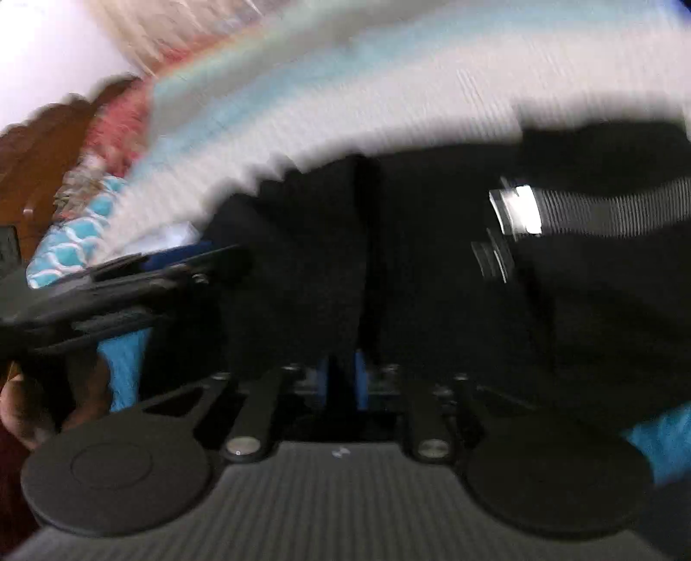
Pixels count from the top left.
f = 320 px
Question: Report the depth value at the patterned pillow at pixel column 82, row 233.
Answer: 69 cm

Question: Along the camera's optical axis, how much farther is the spot at pixel column 427, row 102 than the spot at pixel column 424, row 519?
Answer: 29 cm

Question: Camera-to-spot at pixel column 198, row 427 range?
Answer: 6 cm

Question: Check whether the distance from the camera to the spot at pixel column 228, row 79 is below 100 cm. Yes or no?
Answer: Yes

Question: What's the distance from my viewpoint to the spot at pixel column 407, row 130?
Answer: 32 cm

Question: Estimate how far from the lens the spot at pixel column 218, row 380 is.
Answer: 8 cm

Question: What's the z-distance of the spot at pixel column 232, row 48 from the camera?
Answer: 74 cm

Question: Next, the distance between the patterned pillow at pixel column 82, row 233 and the spot at pixel column 228, row 79.
Answer: 58 cm

